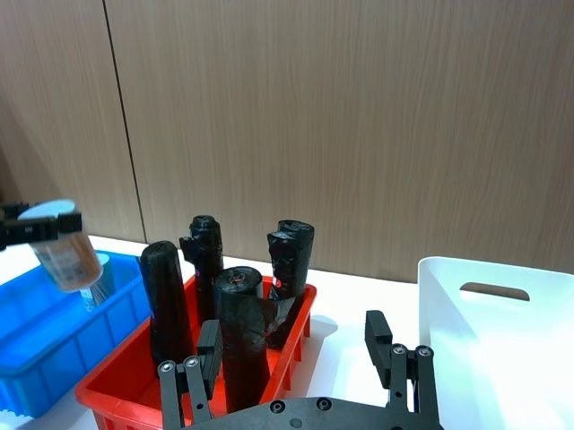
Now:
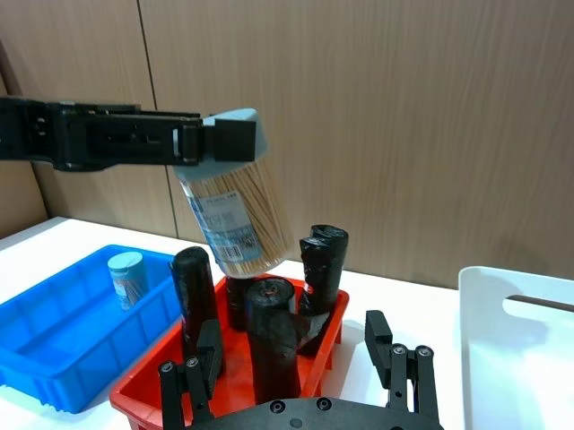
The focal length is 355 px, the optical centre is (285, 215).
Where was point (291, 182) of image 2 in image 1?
[260, 183]
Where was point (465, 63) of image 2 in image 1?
[419, 69]
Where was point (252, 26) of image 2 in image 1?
[220, 31]
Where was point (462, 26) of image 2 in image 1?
[415, 35]
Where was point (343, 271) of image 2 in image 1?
[311, 267]
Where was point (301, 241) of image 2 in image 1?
[269, 235]
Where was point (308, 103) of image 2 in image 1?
[275, 106]
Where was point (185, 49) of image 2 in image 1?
[153, 53]
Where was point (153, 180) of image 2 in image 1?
[120, 184]
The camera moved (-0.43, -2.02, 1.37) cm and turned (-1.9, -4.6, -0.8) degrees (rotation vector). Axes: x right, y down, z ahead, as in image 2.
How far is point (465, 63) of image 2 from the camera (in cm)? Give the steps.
Same point in image 1: (419, 69)
Lens distortion: small
Corrected for the turn = (419, 69) rotated by (1.9, 4.6, 0.8) degrees = (457, 52)
Shift in y = 52 − 63 = -11 px
Pixels from centre = 52 − 215 = -163 px
Depth = (focal length × move down − pixels from centre × move ahead) / shift = (355 × (-2.02) − (-163) × 1.37) / (-11) = (-717.1 − (-223.31)) / (-11) = -493.79 / (-11) = 44.9 cm
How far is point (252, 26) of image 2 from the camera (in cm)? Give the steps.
Same point in image 1: (220, 31)
Lens distortion: small
Corrected for the turn = (220, 31) rotated by (1.9, 4.6, 0.8) degrees = (251, 17)
Shift in y = 17 − 26 = -9 px, too small to triangulate
Estimated depth ≈ 54.3 cm
